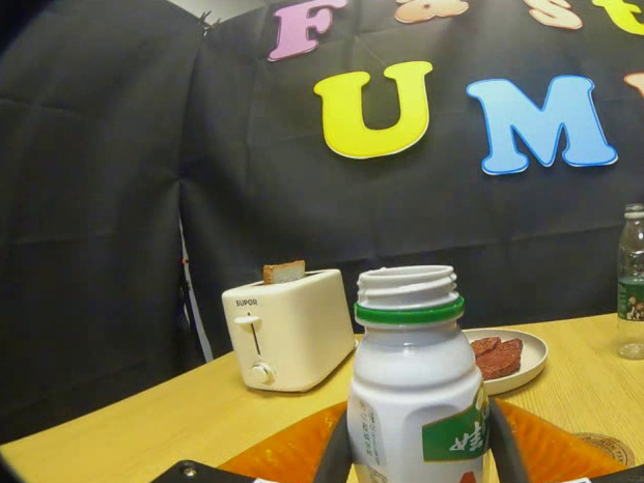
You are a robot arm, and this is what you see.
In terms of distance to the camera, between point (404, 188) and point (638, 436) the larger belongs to point (404, 188).
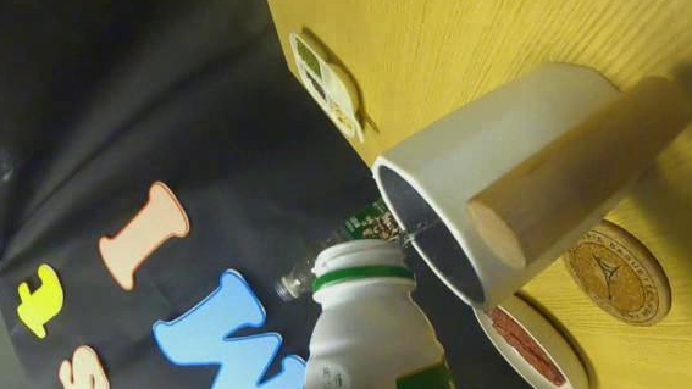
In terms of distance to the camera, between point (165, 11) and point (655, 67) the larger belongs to point (165, 11).
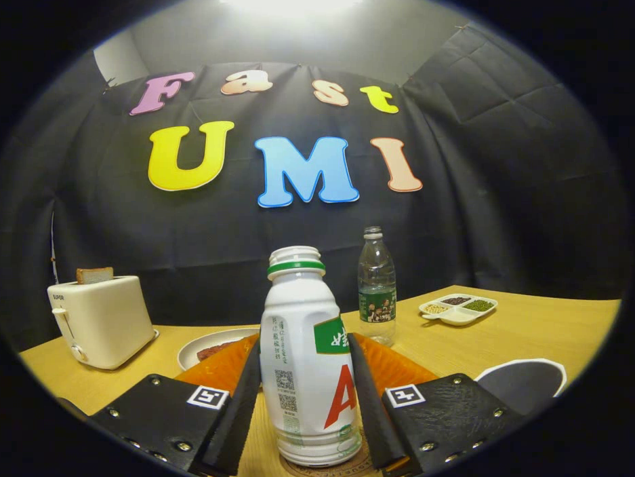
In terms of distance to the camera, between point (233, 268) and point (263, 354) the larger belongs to point (233, 268).
